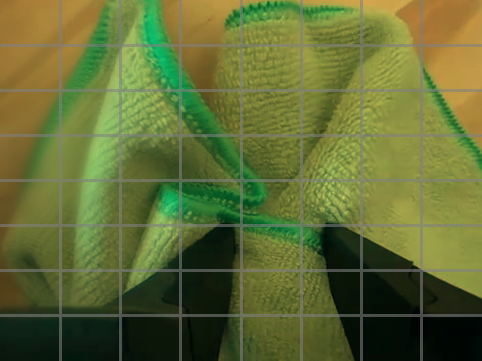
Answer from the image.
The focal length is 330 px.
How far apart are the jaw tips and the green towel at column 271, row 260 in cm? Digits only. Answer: 1.1
